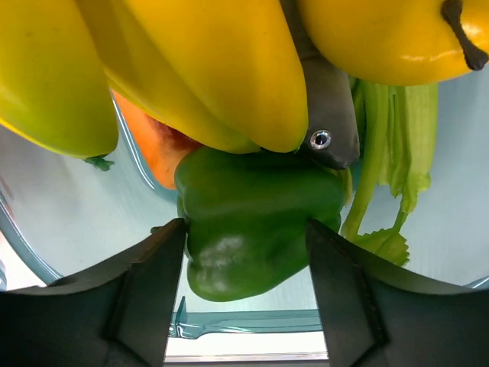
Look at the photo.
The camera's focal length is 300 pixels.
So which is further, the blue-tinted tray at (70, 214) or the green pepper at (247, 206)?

the blue-tinted tray

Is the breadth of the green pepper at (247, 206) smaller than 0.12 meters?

yes

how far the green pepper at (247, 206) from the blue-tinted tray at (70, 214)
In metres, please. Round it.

around 0.19 meters

